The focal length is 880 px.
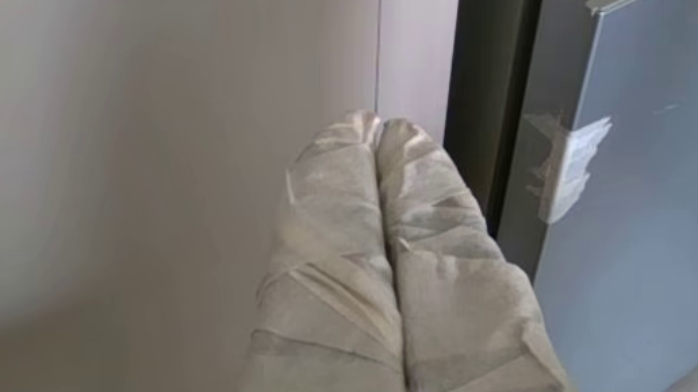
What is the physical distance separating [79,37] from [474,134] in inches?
14.04

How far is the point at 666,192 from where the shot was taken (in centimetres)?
77.9

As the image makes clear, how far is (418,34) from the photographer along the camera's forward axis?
0.592 m

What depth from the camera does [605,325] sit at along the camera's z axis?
897 mm

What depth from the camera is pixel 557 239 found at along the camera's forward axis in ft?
2.318

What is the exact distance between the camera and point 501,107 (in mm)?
660

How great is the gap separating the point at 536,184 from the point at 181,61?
1.009 ft

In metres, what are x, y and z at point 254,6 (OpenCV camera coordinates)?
(-0.052, -0.104, 0.484)

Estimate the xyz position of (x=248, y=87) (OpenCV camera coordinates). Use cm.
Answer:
(-6.0, -6.4, 51.9)

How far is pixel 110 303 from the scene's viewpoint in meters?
0.556

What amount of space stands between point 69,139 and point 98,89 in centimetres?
3.2

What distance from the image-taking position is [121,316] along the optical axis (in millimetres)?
573

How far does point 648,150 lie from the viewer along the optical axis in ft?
2.309

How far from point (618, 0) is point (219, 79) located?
0.815 ft

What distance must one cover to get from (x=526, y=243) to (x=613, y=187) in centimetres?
8.0

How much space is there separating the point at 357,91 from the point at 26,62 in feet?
0.758

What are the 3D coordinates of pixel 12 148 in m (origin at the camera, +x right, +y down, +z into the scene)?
(-0.170, -0.024, 0.440)

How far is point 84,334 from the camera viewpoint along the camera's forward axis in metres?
0.559
